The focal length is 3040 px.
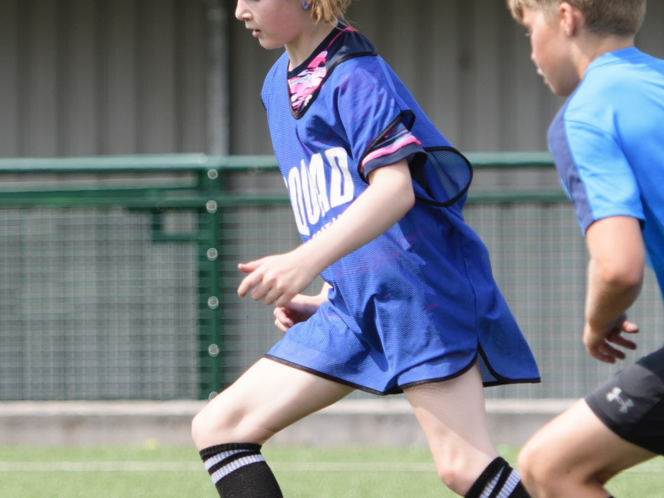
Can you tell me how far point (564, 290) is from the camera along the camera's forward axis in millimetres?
18326

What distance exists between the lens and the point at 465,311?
645cm

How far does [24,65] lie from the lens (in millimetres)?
23372

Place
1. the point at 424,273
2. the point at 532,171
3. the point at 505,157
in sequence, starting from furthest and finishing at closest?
the point at 532,171 → the point at 505,157 → the point at 424,273

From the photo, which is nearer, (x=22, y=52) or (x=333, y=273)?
(x=333, y=273)

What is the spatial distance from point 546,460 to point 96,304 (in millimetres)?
13738

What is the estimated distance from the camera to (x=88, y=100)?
23.3m

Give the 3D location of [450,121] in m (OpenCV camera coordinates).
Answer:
(0.88, -0.94, 22.46)

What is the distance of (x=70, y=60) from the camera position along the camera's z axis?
2333 cm

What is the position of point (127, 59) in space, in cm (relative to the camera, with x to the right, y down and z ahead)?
(-156, -145, 2323)

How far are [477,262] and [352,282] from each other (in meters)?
0.29

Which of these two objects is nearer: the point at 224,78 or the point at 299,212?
the point at 299,212

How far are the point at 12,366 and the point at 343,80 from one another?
1282 cm

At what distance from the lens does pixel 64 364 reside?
62.8 feet

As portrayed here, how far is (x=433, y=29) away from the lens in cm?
2242

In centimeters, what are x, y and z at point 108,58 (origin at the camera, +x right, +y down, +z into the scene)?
(-171, -146, 2328)

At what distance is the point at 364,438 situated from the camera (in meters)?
18.0

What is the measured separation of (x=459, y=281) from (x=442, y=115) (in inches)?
630

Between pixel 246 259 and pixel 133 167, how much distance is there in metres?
0.88

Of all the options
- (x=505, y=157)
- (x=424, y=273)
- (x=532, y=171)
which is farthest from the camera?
(x=532, y=171)

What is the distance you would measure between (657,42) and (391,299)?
50.9ft

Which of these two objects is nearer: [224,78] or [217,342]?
[217,342]

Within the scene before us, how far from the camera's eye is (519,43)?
72.9 ft
